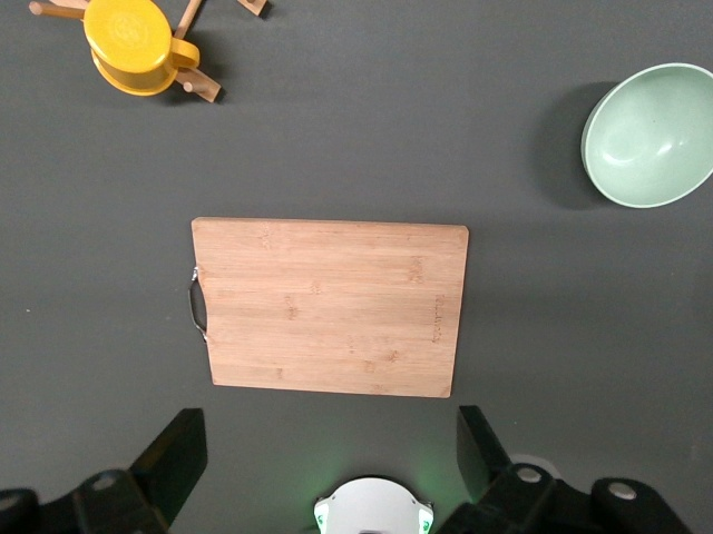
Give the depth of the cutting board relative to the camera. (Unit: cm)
roughly 54.7 cm
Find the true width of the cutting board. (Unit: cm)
roughly 32.5 cm
